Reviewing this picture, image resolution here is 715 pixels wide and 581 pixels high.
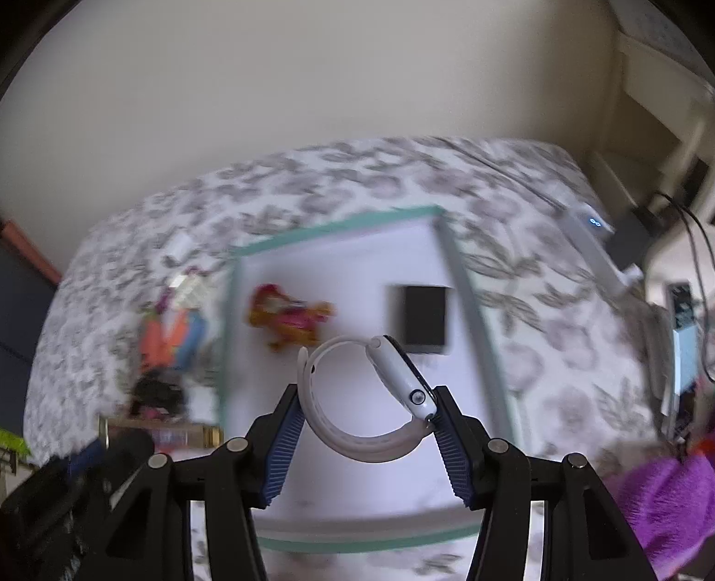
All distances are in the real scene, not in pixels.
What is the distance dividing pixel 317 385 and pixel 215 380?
0.115 metres

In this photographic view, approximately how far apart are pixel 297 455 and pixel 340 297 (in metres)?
0.150

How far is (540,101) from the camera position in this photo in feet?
1.078

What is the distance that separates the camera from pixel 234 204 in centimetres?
39.9

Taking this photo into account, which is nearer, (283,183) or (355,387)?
(355,387)

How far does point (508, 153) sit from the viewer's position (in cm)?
36.5

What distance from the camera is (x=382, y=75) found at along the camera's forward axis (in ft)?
1.149

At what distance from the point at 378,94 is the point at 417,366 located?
410mm

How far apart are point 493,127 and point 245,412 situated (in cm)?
54.5

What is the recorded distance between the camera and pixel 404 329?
0.708ft

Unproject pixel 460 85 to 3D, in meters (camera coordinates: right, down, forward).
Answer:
(0.159, -0.332, 0.345)

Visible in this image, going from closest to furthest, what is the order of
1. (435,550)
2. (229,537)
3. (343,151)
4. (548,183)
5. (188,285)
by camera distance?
(229,537)
(435,550)
(188,285)
(548,183)
(343,151)

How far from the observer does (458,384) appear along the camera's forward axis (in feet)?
0.689

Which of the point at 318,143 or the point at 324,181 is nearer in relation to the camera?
the point at 324,181

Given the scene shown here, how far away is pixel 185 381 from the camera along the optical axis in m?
0.258

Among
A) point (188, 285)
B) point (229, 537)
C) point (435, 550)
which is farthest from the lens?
point (188, 285)

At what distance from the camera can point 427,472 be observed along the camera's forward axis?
0.178m

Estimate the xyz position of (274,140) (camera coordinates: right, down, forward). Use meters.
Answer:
(-0.150, -0.274, 0.450)

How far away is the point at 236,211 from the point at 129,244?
29.2 centimetres

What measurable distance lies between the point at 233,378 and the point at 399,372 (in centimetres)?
20.7

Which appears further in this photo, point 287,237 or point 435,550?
point 287,237

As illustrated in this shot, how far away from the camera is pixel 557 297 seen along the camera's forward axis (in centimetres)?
23.5

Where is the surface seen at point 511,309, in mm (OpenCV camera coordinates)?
(144, 15, 238)
